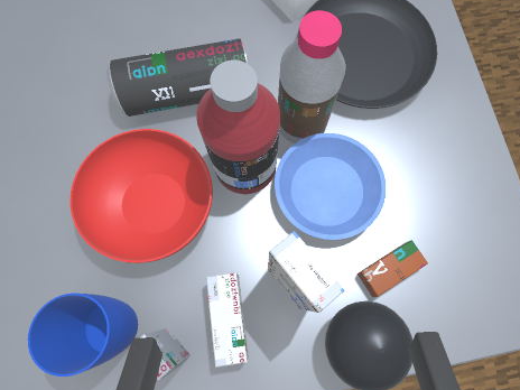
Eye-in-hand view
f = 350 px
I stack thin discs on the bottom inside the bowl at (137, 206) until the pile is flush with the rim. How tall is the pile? 34mm
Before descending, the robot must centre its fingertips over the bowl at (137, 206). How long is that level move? 159mm
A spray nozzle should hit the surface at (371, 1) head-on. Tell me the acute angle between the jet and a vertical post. 38 deg
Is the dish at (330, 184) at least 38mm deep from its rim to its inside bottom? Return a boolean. False
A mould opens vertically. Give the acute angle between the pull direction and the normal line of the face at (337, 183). 0 deg
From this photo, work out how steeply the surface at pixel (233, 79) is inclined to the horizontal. 0 deg
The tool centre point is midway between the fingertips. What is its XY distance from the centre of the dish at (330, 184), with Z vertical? 135mm
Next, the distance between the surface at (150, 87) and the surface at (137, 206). 113mm
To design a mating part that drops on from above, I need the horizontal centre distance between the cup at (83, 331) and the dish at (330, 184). 240mm
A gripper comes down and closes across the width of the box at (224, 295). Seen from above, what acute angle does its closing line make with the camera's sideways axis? 5 deg
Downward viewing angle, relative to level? 73 deg
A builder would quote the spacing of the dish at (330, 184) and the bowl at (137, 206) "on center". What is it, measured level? 173mm
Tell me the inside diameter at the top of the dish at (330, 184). 98mm
